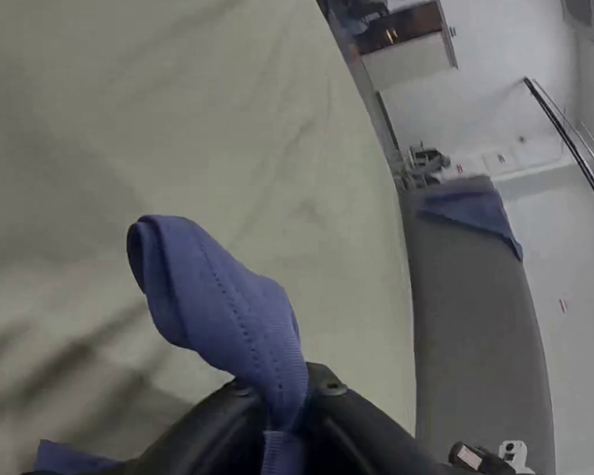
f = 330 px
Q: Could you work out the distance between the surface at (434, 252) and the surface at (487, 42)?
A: 715.3 cm
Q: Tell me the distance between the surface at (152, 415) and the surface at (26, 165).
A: 18.1 cm
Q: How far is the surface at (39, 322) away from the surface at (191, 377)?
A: 12.8 cm
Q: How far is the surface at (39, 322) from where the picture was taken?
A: 13.9 cm
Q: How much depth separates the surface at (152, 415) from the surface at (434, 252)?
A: 119.6 cm
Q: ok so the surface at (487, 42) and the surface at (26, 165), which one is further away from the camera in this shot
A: the surface at (487, 42)
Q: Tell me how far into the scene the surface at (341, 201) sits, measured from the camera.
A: 68.8 cm
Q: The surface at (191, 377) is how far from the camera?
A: 23.5 cm
